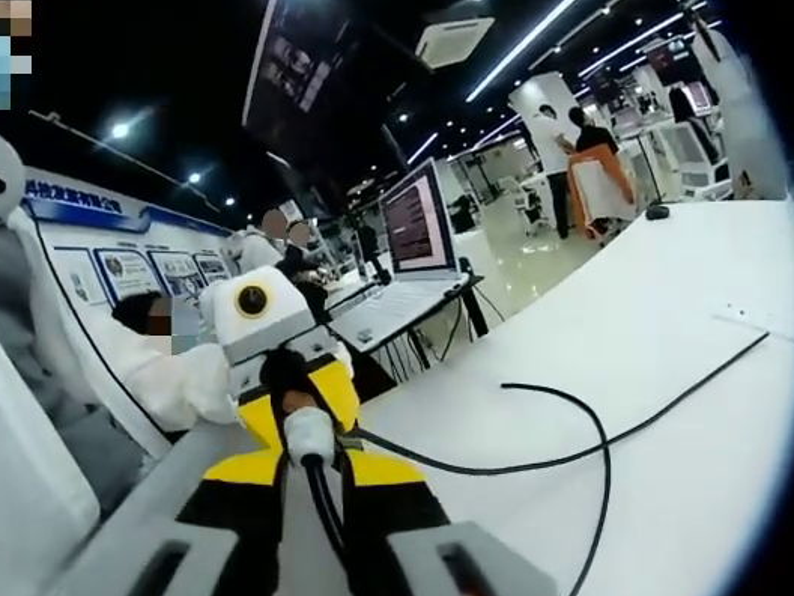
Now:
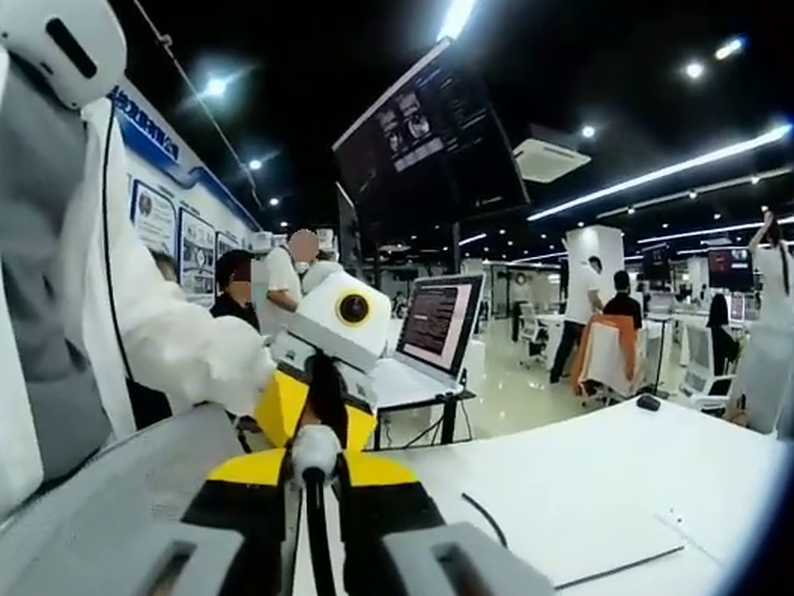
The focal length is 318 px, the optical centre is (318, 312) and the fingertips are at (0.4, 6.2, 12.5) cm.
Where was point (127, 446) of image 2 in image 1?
[159, 469]
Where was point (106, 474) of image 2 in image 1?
[145, 498]
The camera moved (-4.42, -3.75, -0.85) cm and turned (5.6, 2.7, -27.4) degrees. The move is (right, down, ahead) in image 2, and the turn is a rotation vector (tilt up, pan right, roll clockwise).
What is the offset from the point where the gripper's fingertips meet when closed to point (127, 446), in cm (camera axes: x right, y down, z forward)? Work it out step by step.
Same point in image 1: (159, 469)
Lens distortion: too large to triangulate
Estimated depth: about 22.4 cm
Right of the camera: about -16.8 cm
Down from the camera: about 11.7 cm
Offset = (right, down, depth) - fingertips = (-16.8, 11.7, 22.4) - (0.4, 6.2, 12.5) = (-17.2, 5.5, 9.9) cm
Between the fingers? no
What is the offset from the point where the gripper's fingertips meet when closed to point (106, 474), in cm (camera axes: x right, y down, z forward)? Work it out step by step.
Same point in image 1: (145, 498)
Lens distortion: too large to triangulate
Estimated depth: about 18.6 cm
Right of the camera: about -16.9 cm
Down from the camera: about 12.9 cm
Offset = (right, down, depth) - fingertips = (-16.9, 12.9, 18.6) - (0.4, 6.2, 12.5) = (-17.3, 6.7, 6.1) cm
Between the fingers? no
